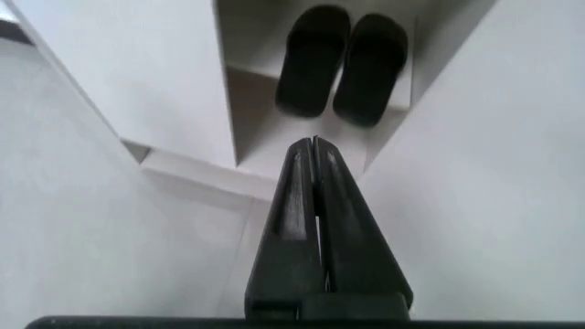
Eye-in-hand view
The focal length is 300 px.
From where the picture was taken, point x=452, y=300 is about 0.58 metres away.
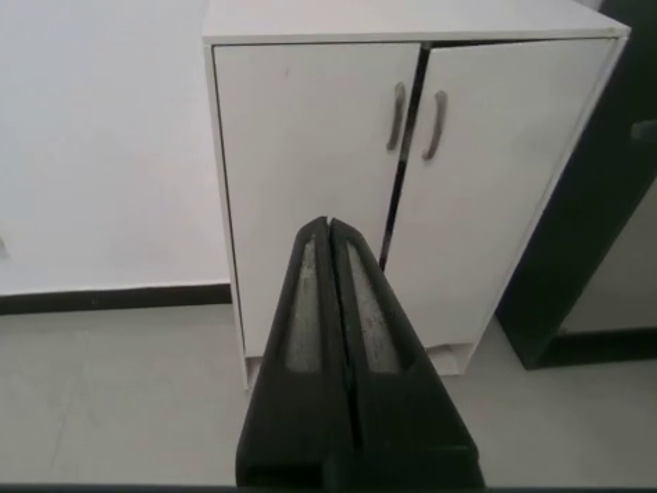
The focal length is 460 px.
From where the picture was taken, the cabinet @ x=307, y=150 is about 0.54 metres away.
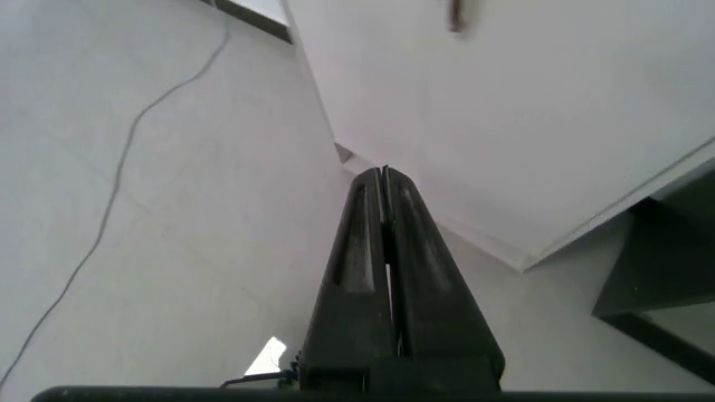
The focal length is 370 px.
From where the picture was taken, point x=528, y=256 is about 0.70 metres away.
